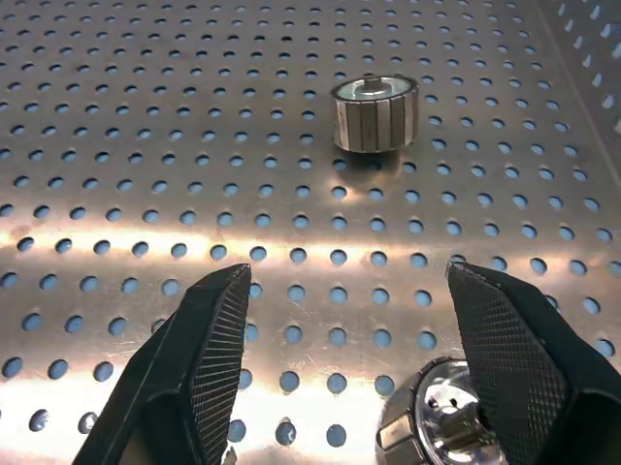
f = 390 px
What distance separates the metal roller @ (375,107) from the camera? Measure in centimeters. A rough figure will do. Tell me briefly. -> The metal roller @ (375,107) appears at a camera distance of 15 cm.
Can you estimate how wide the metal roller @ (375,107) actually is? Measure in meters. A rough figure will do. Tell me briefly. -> The span of the metal roller @ (375,107) from edge to edge is 0.03 m.
